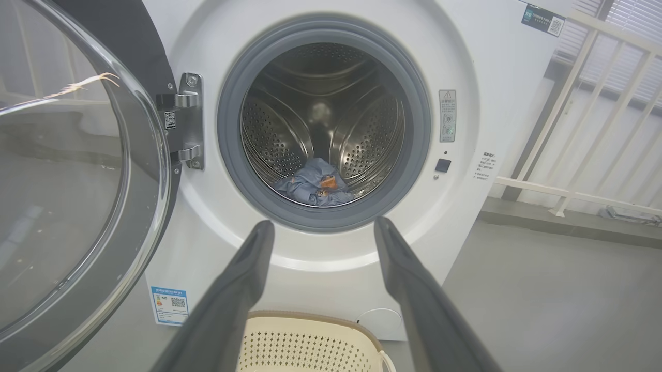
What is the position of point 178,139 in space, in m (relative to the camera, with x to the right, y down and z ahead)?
(-0.180, -0.047, 0.296)

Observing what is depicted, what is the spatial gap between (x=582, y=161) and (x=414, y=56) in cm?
118.0

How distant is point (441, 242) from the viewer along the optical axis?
436 millimetres

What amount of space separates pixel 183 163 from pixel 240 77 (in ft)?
0.464

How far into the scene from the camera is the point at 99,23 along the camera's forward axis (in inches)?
6.71

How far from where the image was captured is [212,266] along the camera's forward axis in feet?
1.368

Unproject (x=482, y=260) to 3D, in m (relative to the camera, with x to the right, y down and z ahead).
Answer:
(0.576, 0.309, 0.935)

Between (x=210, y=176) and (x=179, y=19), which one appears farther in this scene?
(x=210, y=176)

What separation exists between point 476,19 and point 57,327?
530mm

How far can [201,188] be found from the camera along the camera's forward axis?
1.205 feet

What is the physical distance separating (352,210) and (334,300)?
180mm

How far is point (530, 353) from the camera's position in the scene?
602 mm

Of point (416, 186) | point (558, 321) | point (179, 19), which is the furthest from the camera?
point (558, 321)

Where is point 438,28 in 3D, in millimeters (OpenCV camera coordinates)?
(133, -185, 301)

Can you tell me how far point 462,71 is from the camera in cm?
32.6

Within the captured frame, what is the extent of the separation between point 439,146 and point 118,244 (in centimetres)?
41.1

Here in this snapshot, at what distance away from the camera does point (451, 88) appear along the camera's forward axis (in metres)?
0.335

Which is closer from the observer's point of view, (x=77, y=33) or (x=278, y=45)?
(x=77, y=33)

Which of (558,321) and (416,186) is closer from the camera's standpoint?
(416,186)

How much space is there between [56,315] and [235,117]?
0.263 m

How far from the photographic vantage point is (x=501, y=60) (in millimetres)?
318

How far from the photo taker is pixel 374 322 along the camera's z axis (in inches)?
19.97

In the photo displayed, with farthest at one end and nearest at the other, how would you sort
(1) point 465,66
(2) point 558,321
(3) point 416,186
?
(2) point 558,321 → (3) point 416,186 → (1) point 465,66
